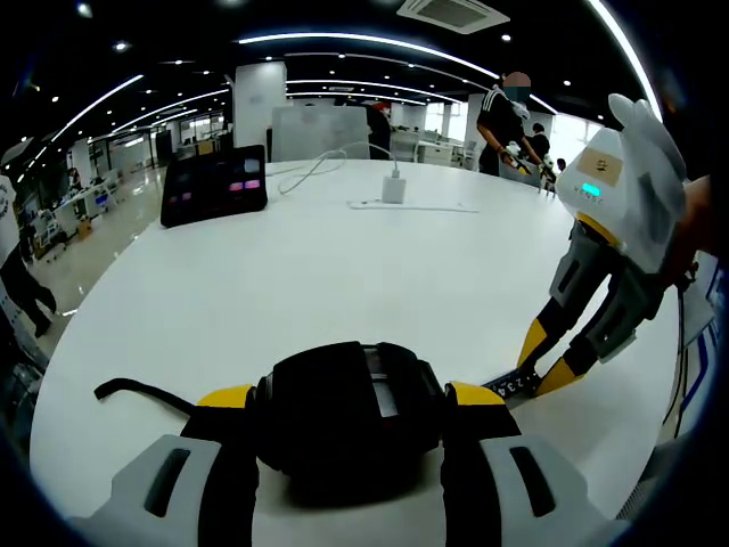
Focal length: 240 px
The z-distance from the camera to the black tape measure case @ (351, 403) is 0.072 m.
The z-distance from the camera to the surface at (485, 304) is 0.243 m.
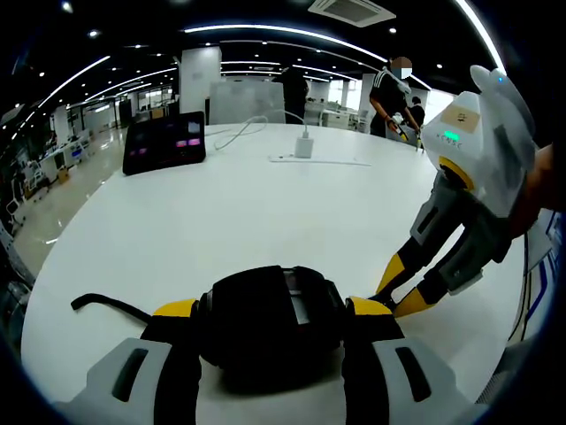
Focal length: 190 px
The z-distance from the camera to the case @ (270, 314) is 0.073 m.
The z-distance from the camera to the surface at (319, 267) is 0.198 m.
